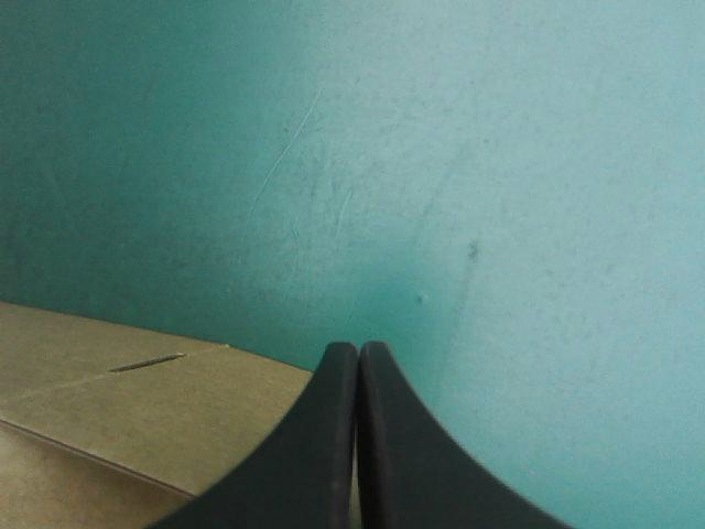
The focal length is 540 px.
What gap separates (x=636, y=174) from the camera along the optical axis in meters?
0.278

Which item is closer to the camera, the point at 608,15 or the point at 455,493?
the point at 455,493

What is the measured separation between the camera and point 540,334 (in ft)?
0.913

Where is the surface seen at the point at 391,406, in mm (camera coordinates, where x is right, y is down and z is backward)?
(7, 28, -91)

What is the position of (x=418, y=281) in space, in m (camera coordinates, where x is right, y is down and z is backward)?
(0.035, 0.022, -0.284)

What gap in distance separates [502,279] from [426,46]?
12.8 centimetres

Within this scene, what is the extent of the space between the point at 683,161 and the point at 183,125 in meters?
0.259

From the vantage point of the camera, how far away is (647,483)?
27.4cm

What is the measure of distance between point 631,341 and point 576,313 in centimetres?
3.0

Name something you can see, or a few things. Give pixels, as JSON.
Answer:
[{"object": "box", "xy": [132, 403]}]

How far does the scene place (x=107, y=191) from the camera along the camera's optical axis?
0.297 metres

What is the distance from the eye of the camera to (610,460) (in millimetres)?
275

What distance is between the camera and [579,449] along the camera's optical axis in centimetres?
27.6

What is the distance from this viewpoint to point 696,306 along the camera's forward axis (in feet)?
0.899

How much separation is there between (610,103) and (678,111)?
33mm

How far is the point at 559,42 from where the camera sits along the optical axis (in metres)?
0.282

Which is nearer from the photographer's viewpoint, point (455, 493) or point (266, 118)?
point (455, 493)
